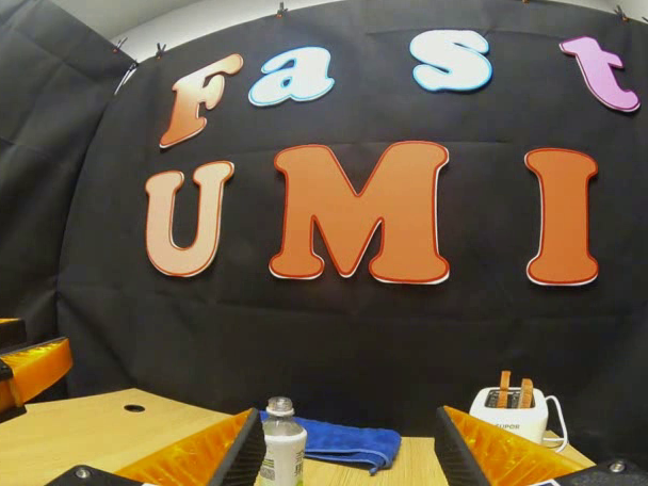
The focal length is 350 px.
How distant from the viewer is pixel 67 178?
0.918 metres

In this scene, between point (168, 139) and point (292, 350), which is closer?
point (292, 350)

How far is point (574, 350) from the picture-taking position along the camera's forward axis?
0.467 meters

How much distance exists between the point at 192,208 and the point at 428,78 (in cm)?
66.5

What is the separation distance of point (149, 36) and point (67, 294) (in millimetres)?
1304

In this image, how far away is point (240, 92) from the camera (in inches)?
33.43

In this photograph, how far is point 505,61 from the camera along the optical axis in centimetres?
62.1

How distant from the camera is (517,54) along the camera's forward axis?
2.014ft

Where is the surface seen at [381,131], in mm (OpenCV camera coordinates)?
(117, -270, 681)

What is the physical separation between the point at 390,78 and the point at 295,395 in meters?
0.824

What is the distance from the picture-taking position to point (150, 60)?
3.610ft

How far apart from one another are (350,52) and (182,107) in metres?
0.536

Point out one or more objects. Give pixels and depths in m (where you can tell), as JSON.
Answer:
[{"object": "water bottle", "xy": [281, 462]}, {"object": "toaster", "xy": [513, 414], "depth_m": 0.350}, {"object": "blue towel", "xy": [342, 442], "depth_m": 0.522}]

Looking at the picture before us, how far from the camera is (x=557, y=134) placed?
0.549 metres

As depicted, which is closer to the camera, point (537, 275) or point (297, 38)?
point (537, 275)

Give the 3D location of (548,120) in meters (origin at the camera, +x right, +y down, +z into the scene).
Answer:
(0.463, -0.303, 0.562)

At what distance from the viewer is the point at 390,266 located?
0.609m
